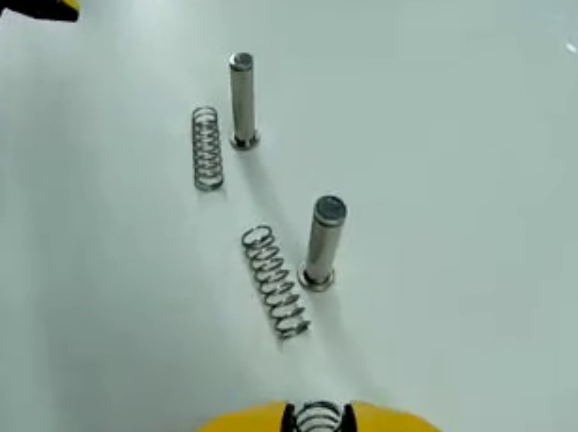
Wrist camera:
lens-to-point (575, 116) distance - 0.266 meters
spatial distance point (191, 66) to point (31, 36) - 0.197 meters
measured depth of point (31, 36) - 0.299 meters
